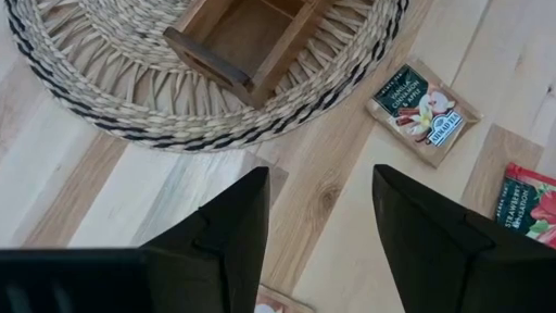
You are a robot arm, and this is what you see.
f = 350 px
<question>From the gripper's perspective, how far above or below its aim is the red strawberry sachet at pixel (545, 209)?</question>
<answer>Down: 10.3 cm</answer>
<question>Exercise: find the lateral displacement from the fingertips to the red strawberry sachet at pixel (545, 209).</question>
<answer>Right: 19.1 cm</answer>
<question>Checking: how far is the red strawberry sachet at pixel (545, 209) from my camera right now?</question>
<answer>27.5 cm</answer>
